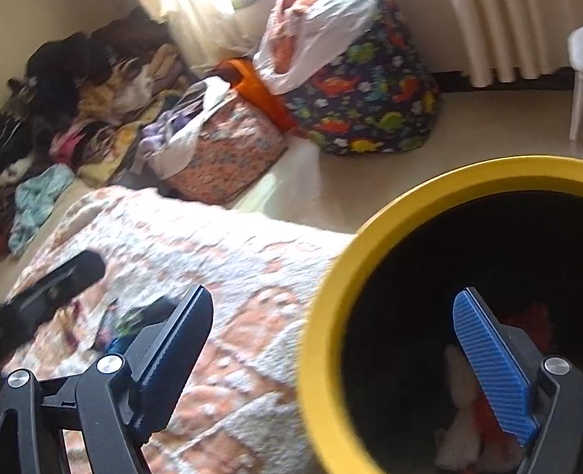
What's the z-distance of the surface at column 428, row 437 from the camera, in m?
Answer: I'd say 0.294 meters.
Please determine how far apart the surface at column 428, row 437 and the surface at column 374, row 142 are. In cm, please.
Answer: Somewhere around 99.8 centimeters.
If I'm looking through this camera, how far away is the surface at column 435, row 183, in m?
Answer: The camera is 0.262 meters from the surface at column 435, row 183.
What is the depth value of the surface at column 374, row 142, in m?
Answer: 1.135 meters.
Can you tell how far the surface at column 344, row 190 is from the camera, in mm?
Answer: Close to 1176 millimeters.
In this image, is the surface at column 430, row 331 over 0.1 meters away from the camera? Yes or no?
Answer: Yes.
